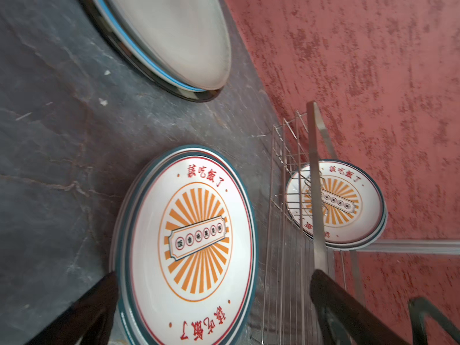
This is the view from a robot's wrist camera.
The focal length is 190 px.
* **the plate seen at (183,261) lateral position vs fingertips (m; positive means right):** -0.03
